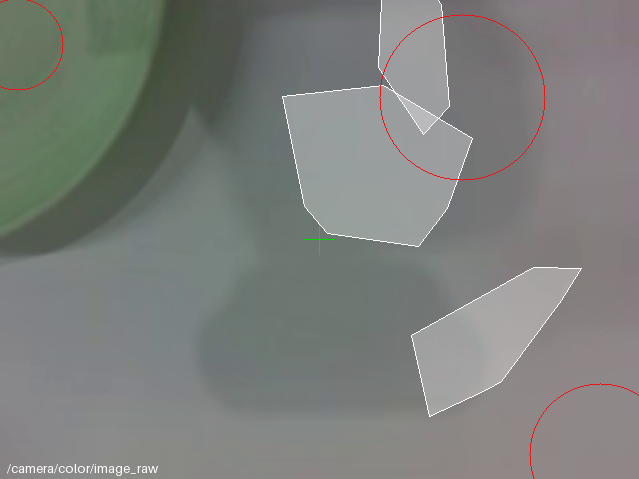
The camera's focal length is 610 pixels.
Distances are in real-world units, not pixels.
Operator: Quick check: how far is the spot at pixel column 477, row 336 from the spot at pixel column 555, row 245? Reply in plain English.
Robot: The vector from the spot at pixel column 477, row 336 to the spot at pixel column 555, row 245 has a length of 4.0cm.
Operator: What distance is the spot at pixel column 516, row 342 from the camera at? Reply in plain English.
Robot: The picture puts the spot at pixel column 516, row 342 at a depth of 21.0cm.
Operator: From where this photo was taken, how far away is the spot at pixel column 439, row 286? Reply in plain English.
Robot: The picture puts the spot at pixel column 439, row 286 at a depth of 20.9cm.
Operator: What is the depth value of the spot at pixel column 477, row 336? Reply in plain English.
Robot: The spot at pixel column 477, row 336 sits 21.1cm from the camera.
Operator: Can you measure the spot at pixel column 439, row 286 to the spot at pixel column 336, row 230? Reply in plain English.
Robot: Measured point to point, the spot at pixel column 439, row 286 and the spot at pixel column 336, row 230 are 4.0cm apart.
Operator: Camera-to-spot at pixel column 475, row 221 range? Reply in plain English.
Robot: The camera sees the spot at pixel column 475, row 221 at a depth of 20.4cm.
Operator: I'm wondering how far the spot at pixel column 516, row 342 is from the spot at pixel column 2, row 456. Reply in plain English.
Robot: As the crow flies, the spot at pixel column 2, row 456 to the spot at pixel column 516, row 342 is 19.6cm.
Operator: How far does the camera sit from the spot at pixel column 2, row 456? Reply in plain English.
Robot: The distance from the camera to the spot at pixel column 2, row 456 is 23.3cm.
